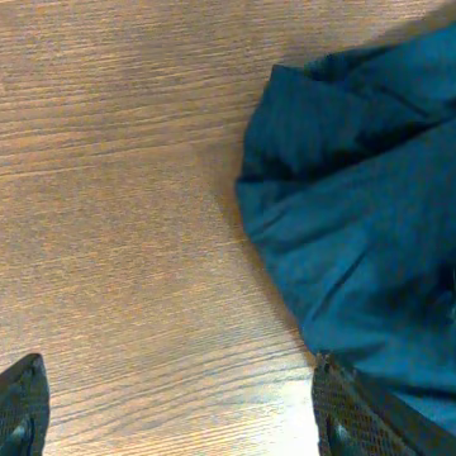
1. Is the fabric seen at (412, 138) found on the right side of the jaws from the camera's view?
yes
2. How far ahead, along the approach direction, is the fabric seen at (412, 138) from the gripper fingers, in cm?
19.1
